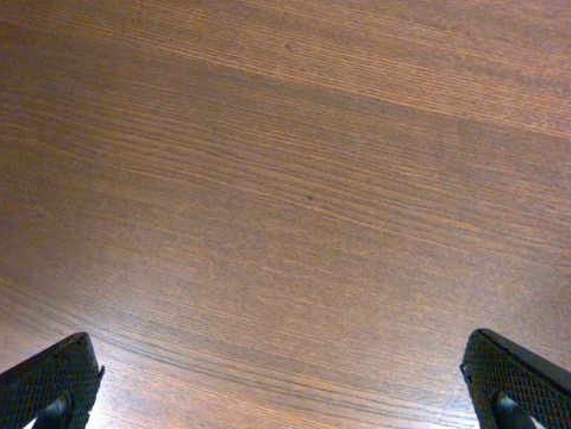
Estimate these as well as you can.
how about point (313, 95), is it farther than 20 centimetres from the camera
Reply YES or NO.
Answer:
YES.
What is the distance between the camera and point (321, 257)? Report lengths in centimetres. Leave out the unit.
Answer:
33.0
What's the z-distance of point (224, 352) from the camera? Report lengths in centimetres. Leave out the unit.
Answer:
34.3
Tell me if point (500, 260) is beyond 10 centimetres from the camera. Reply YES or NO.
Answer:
YES.
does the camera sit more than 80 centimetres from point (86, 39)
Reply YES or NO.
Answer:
NO.
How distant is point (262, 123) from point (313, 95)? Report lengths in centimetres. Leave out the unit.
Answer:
4.9
